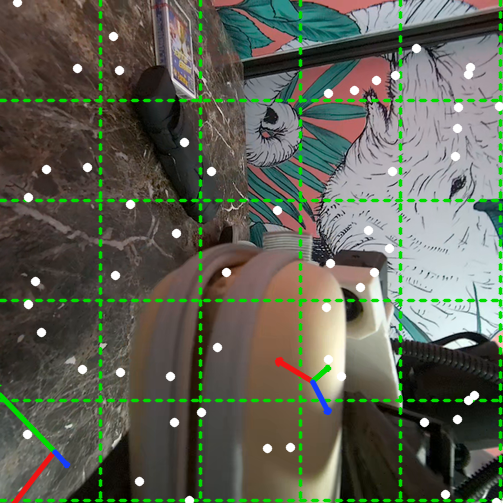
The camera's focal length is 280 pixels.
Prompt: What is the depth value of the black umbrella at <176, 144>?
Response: About 28.0 cm.

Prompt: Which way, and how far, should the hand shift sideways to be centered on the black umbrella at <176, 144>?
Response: 7.8 cm left.

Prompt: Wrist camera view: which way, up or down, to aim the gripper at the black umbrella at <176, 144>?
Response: Up.

